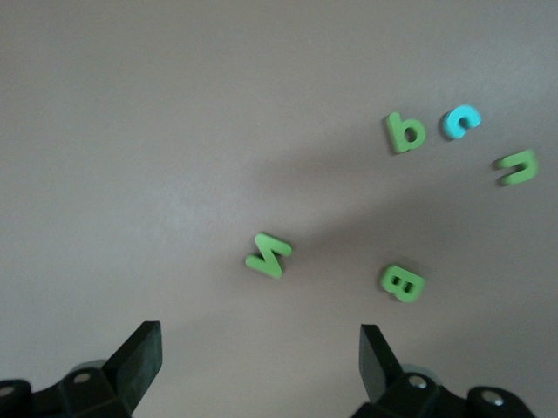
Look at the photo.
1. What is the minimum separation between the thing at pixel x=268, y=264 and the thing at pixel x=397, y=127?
12.2 centimetres
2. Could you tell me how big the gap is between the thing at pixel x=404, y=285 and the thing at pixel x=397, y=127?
9.9 centimetres
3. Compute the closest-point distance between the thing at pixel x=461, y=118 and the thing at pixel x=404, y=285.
11.9 centimetres
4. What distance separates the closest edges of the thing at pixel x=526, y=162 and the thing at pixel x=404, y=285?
10.8 centimetres
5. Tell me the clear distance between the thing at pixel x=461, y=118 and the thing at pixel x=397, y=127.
1.6 centimetres
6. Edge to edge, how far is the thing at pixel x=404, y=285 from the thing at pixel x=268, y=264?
8.3 centimetres
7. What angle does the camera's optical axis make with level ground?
85 deg
